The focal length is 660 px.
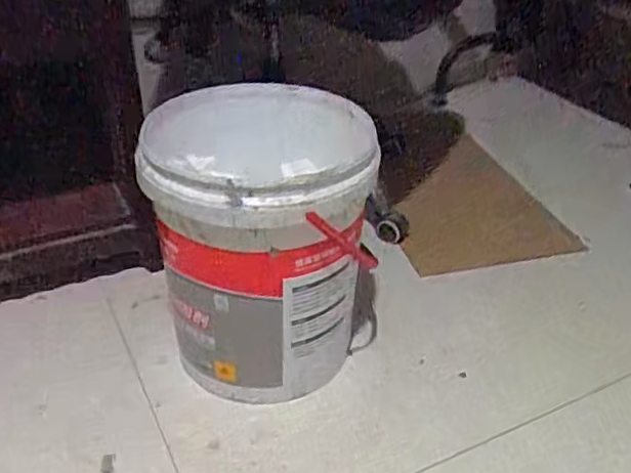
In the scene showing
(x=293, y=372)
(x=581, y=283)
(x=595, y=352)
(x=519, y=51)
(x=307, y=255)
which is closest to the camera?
(x=307, y=255)

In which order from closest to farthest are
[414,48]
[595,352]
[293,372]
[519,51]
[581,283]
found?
1. [293,372]
2. [595,352]
3. [581,283]
4. [414,48]
5. [519,51]

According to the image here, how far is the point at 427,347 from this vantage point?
3.431ft

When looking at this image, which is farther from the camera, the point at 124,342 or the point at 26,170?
the point at 124,342

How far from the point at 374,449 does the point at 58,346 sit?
0.566m

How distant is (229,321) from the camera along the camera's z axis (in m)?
0.880

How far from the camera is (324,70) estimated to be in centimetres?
135.2

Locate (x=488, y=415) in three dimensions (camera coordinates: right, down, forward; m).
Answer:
(0.245, 0.254, 0.939)

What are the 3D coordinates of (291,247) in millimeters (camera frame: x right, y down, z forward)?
(-29, 13, 797)

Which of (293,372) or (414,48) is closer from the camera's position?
(293,372)

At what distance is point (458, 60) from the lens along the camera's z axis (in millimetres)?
1741

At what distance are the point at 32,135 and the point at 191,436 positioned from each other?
1.544 ft

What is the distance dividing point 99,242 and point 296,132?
1.266ft

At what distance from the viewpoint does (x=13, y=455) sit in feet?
3.206

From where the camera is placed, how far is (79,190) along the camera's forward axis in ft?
3.326

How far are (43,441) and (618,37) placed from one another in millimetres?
1680

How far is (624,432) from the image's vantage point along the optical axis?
3.084 ft

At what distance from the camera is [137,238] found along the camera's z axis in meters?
1.105

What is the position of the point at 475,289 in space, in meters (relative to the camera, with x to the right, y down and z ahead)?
(0.285, 0.094, 1.175)

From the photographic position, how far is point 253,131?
3.230 ft

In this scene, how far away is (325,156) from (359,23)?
0.330 metres

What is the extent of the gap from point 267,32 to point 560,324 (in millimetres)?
728
